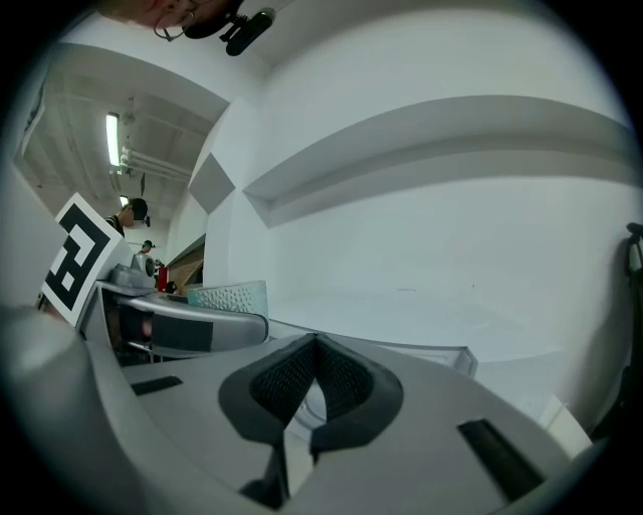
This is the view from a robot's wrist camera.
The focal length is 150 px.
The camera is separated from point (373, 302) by 422 mm.
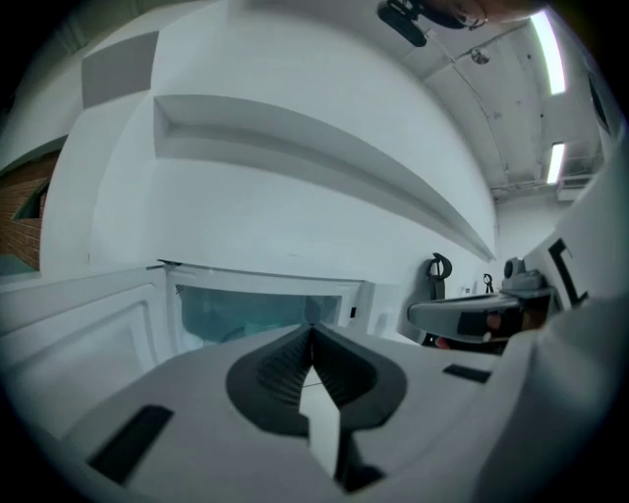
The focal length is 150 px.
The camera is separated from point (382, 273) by 701 mm.
